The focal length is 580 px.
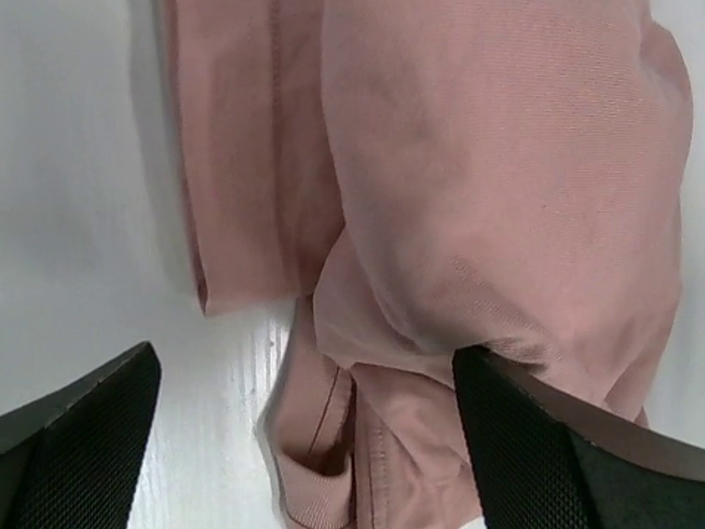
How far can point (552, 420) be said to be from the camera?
0.314 ft

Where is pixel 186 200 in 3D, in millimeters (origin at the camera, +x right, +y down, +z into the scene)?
(-50, -19, 172)

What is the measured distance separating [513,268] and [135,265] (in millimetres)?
106

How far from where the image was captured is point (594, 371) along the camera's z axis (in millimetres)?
180

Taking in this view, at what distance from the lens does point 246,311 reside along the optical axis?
18.4 centimetres

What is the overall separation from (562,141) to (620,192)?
0.089 feet

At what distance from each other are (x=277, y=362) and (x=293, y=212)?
0.05 m

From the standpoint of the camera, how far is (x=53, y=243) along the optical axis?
0.510ft

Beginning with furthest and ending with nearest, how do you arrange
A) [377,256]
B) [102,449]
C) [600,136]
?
1. [600,136]
2. [377,256]
3. [102,449]

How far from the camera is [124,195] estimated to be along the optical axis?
0.16 m

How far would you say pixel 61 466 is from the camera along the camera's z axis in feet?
0.30

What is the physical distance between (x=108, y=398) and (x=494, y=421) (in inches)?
3.17

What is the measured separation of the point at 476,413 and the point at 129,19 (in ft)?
0.46

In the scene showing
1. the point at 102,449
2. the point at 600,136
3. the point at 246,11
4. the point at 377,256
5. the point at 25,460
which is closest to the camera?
the point at 25,460

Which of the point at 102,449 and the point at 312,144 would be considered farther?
the point at 312,144

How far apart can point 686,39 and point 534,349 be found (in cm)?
21.1

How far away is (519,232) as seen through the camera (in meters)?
0.14

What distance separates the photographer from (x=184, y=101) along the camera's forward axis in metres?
0.17

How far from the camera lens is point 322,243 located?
180mm

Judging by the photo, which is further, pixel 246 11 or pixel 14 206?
pixel 246 11

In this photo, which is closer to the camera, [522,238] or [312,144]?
[522,238]

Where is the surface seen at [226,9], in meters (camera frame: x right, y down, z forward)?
(-0.037, -0.075, 0.169)

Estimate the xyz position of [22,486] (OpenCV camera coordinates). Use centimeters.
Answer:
(-4.7, 3.2, 7.8)
